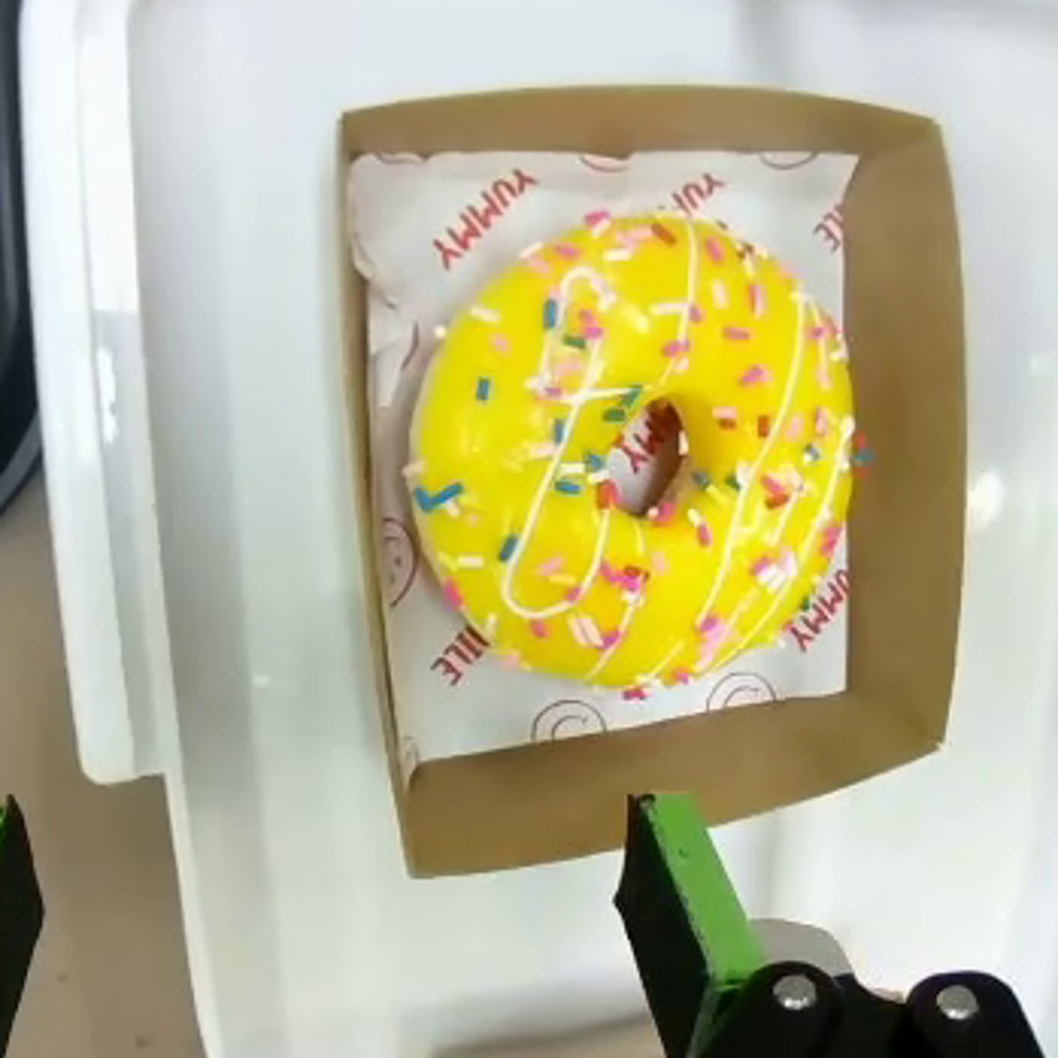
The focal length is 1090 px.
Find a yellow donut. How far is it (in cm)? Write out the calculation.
Location: (629, 316)
Endpoints: (600, 682), (663, 213)
Apparent size = √((663 - 600)² + (682 - 213)²) = 473 px
Actual size ≈ 8.9 cm
Distance from the camera = focal length × actual size / apparent size = 1090 × 8.9 / 473 = 20.5 cm
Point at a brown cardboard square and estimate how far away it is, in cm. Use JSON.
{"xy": [541, 801], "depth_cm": 21.9}
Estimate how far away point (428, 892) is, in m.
0.236
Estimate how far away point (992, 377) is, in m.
0.255
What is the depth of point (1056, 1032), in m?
0.294
